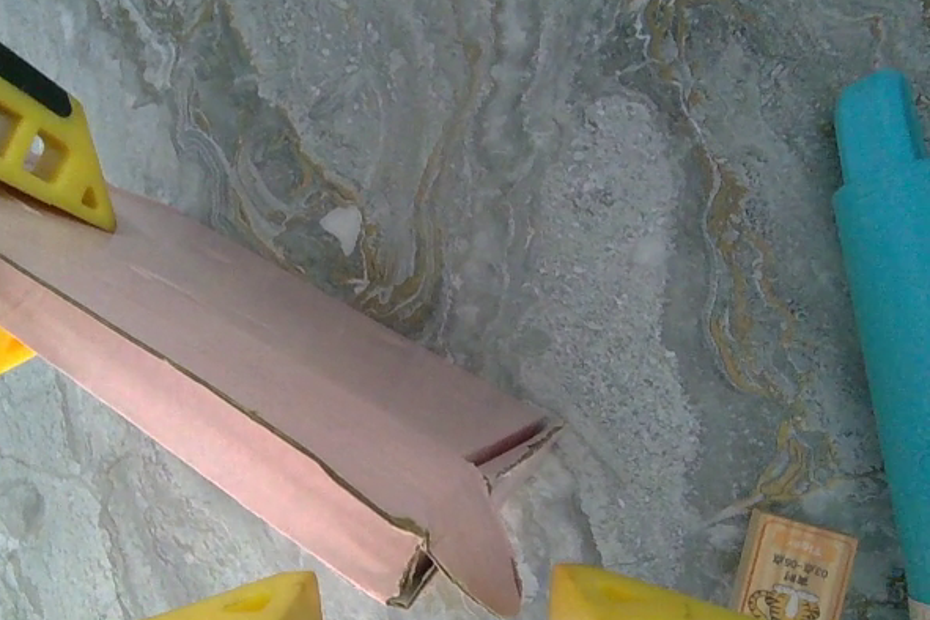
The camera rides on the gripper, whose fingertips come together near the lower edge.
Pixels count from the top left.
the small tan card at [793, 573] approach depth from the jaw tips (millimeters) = 81
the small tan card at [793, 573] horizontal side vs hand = right
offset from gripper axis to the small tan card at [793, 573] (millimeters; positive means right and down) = [119, 75]
